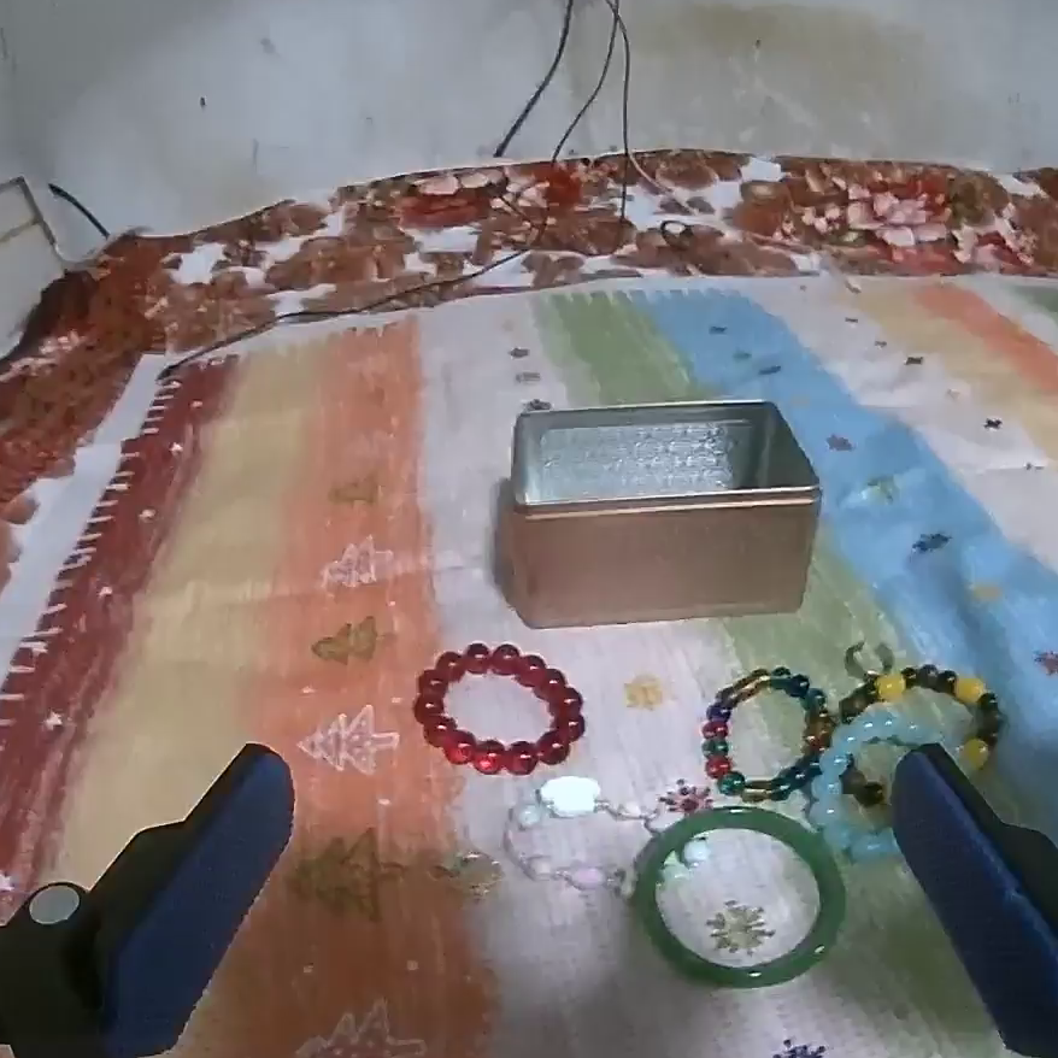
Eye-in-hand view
Ignore everything else; how wide is the metal tin at pixel (628, 511)?
=> 14.7cm.
How far back from the lens is the metal tin at pixel (628, 511)?
=> 32.6cm.
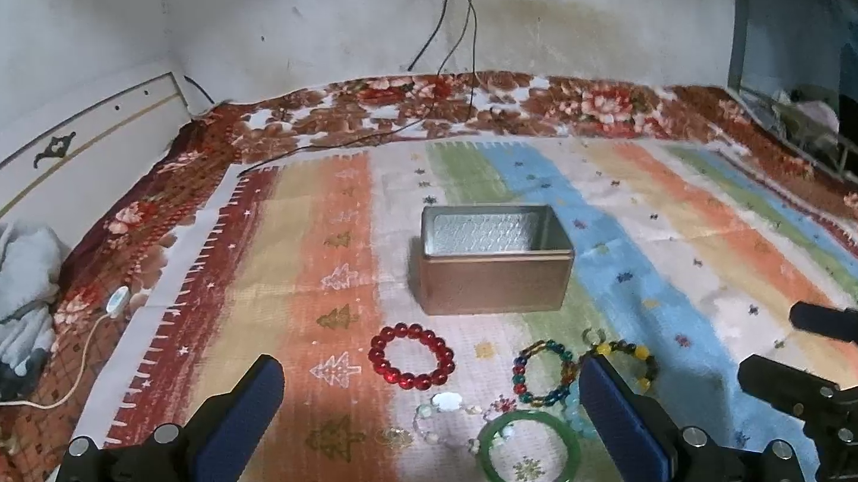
How far back from the lens is the metal tin at pixel (485, 259)?
=> 32.0cm.
